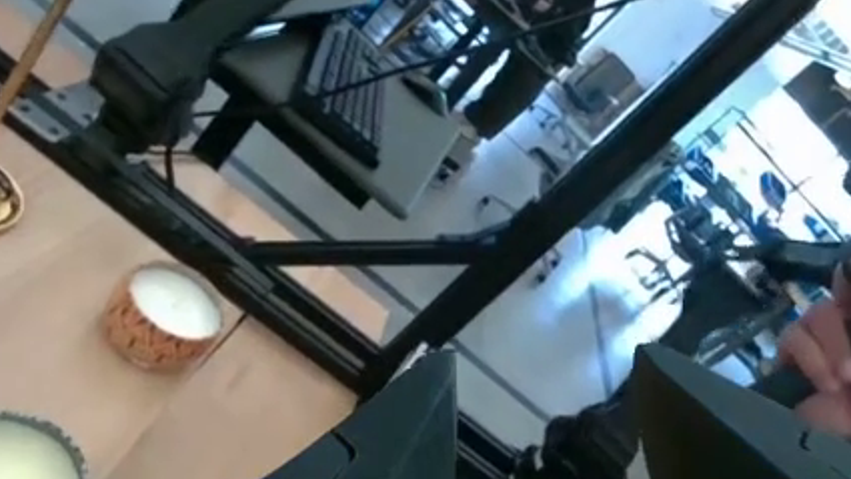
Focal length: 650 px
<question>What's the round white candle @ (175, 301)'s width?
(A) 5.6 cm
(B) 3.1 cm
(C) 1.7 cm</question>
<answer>(A) 5.6 cm</answer>
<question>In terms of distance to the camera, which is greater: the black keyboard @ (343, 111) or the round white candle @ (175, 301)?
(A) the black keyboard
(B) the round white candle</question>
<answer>(A) the black keyboard</answer>
